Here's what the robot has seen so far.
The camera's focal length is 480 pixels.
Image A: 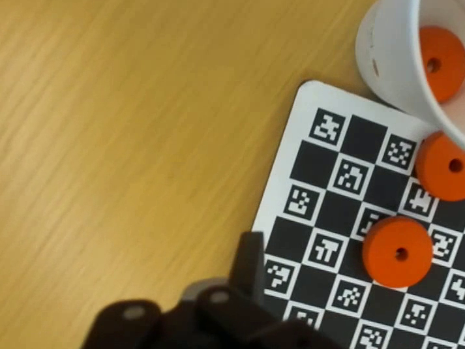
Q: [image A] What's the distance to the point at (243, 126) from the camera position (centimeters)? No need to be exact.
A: 24 cm
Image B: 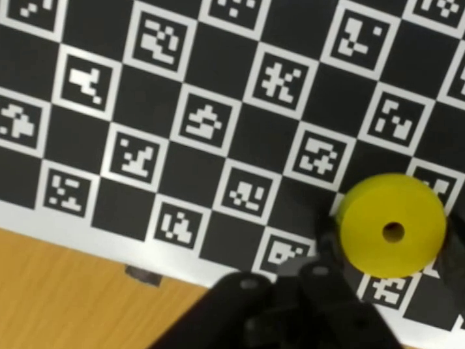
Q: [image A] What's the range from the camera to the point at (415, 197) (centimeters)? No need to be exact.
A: 24 cm
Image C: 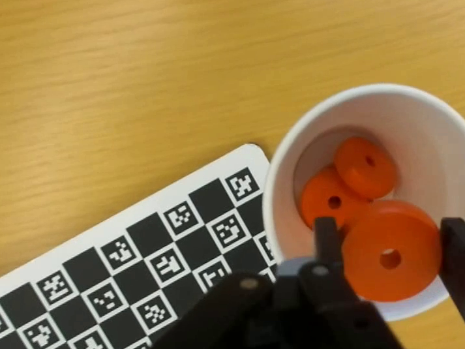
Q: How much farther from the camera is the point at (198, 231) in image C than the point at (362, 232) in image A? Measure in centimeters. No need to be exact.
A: 4 cm
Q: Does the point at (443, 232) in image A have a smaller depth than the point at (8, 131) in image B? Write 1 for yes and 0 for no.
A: 0
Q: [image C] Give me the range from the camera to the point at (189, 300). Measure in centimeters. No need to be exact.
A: 28 cm
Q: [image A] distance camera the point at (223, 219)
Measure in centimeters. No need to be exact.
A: 25 cm
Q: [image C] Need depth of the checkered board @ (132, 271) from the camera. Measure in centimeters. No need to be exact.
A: 28 cm
